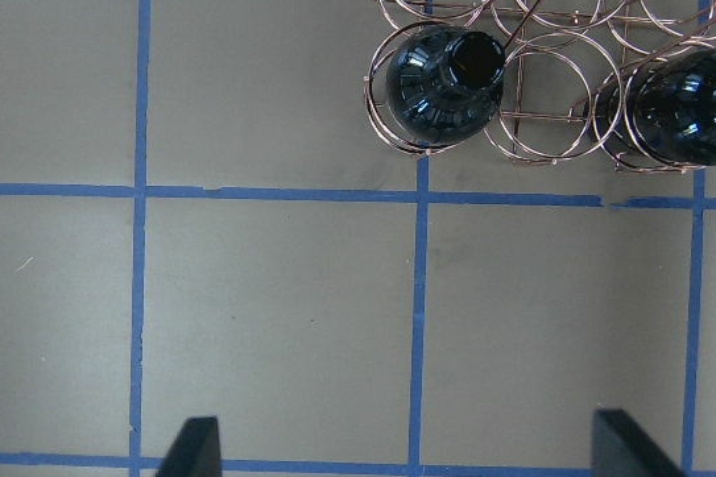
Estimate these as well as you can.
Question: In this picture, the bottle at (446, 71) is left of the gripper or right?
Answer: Right for the bottle at (446, 71).

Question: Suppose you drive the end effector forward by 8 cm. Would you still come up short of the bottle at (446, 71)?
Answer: Yes

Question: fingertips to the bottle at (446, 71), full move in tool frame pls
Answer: You'd move 2.8 cm to the right, 10.7 cm up and 12.4 cm forward.

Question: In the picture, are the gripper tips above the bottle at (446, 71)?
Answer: No.

